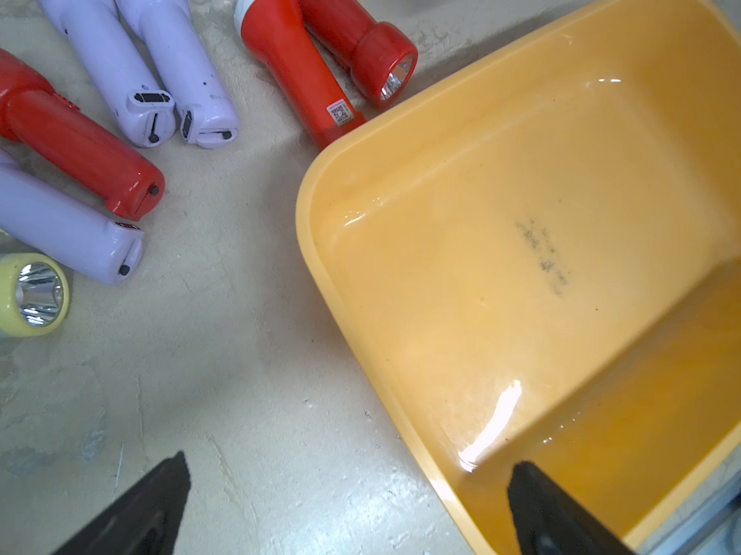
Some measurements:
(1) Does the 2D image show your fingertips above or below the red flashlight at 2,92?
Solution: below
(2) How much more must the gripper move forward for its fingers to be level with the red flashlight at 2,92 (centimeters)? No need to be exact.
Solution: around 17 cm
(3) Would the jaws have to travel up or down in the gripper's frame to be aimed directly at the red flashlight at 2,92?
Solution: up
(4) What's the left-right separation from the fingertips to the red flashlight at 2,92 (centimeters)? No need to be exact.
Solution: 21 cm left
